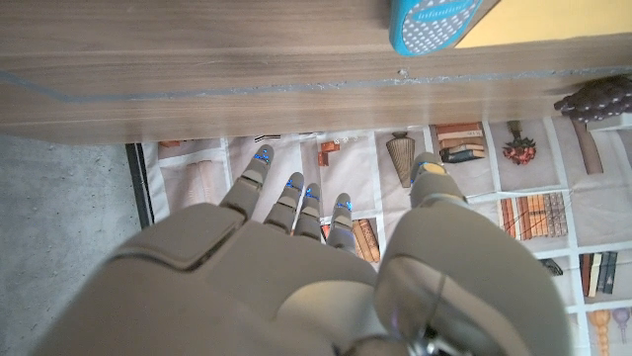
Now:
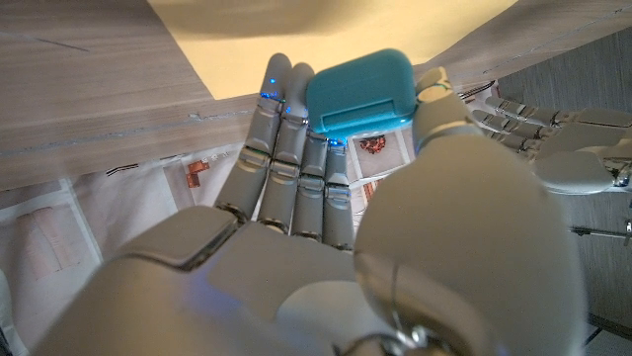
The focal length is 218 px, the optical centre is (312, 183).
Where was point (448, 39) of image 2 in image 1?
out of view
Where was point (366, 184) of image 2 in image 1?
[505, 199]
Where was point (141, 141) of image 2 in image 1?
[319, 103]
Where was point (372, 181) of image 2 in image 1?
[512, 197]
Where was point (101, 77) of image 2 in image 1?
out of view
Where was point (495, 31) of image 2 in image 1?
out of view
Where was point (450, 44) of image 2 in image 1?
out of view
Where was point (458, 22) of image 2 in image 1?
out of view
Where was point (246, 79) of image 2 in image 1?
[526, 16]
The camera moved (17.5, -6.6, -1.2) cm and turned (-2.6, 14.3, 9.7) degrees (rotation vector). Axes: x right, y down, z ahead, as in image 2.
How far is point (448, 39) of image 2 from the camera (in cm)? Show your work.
In image 1: out of view, so can't triangulate
Depth by eye: about 25.9 cm
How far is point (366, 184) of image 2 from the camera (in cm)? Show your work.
In image 1: (505, 199)
Lens distortion: small
With the camera's turn undone = (505, 199) rotated by (2.6, -14.3, -9.7) degrees = (424, 164)
Disparity in x = 424 - 366 = 58 px
Pixels from centre = 424 - 312 = 112 px
Depth = (focal length * move right - pixels from centre * move ahead) / disparity = (218 * 17.5 - 112 * (-1.2)) / 58 = (3815 - (-134.4)) / 58 = 3949.4 / 58 = 68.1 cm
